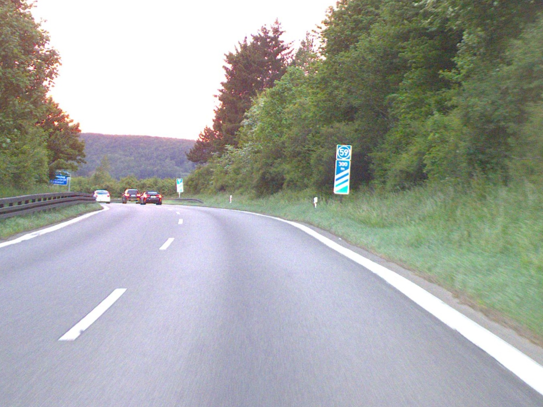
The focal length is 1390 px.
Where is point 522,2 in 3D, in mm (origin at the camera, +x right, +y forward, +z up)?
(7071, 38855, 5620)

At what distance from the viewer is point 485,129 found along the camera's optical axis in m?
38.2

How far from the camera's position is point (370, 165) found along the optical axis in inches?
2874

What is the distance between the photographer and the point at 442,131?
159 ft

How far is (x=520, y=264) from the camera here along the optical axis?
67.0ft

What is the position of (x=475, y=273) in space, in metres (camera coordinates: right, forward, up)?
(2.76, 18.75, -0.95)

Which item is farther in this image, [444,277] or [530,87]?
[530,87]

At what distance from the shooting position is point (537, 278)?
16.9 m

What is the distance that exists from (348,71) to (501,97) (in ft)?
130

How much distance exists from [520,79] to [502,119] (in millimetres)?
1204

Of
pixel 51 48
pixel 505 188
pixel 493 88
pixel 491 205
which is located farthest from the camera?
pixel 51 48

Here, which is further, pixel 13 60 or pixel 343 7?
pixel 343 7

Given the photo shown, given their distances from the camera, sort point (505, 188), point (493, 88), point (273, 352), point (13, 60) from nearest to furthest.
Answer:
point (273, 352) < point (505, 188) < point (493, 88) < point (13, 60)

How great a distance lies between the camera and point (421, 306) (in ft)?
53.9

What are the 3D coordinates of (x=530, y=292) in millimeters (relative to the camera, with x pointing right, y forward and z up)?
(2955, 15735, -1007)

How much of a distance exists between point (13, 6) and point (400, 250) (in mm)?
32171

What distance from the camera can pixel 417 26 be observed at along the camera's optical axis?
56.4m

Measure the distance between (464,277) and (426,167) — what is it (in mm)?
33527

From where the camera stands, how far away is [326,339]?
528 inches

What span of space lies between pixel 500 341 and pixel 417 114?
44970 millimetres

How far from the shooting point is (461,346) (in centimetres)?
1269

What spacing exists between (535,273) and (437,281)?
120 inches

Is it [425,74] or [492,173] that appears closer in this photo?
[492,173]
